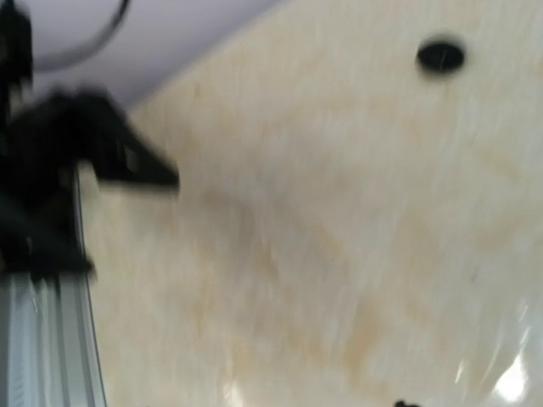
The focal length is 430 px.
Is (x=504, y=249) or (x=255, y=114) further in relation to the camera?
(x=255, y=114)

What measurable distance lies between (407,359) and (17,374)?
400mm

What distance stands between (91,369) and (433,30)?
50.2 centimetres

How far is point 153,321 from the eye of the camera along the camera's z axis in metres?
0.373

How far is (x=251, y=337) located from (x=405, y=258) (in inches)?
5.00

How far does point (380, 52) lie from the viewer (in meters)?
0.468

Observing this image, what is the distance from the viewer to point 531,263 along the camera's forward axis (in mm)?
251

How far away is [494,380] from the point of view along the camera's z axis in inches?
8.70

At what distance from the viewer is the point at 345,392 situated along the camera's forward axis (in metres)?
0.259

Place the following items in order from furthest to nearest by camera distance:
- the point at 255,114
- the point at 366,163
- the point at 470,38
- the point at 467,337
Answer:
1. the point at 255,114
2. the point at 470,38
3. the point at 366,163
4. the point at 467,337

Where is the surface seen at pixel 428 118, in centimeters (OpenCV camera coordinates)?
(14.4, -7.7, 37.1)

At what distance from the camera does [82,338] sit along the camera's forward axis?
40.1 centimetres

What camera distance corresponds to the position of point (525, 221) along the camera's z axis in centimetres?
26.9

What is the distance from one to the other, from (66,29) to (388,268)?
60.0cm

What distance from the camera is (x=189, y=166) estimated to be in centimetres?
49.7

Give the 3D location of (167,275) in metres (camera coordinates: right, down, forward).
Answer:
(-0.094, 0.067, 0.400)

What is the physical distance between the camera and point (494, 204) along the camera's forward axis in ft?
0.950

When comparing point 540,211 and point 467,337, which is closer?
point 467,337

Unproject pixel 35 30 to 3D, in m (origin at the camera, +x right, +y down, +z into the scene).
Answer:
(-0.359, -0.267, 0.595)

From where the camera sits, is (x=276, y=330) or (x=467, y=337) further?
(x=276, y=330)

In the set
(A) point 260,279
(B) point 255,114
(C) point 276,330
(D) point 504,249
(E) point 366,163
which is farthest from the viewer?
(B) point 255,114

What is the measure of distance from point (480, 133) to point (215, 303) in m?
0.261

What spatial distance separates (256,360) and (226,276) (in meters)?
0.086
